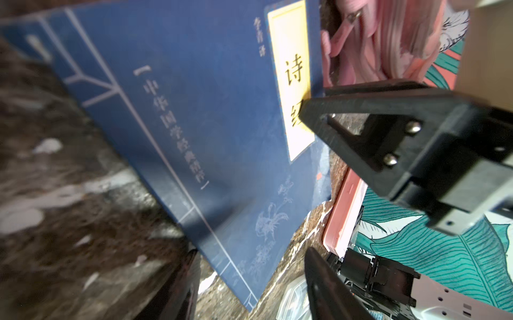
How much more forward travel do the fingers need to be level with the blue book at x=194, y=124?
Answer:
1.2 centimeters
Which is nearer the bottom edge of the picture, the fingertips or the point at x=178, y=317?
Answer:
The point at x=178, y=317
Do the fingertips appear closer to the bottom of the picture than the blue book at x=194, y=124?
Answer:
Yes
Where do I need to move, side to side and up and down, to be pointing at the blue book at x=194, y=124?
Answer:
Left: 2.3 centimeters and up: 6.4 centimeters
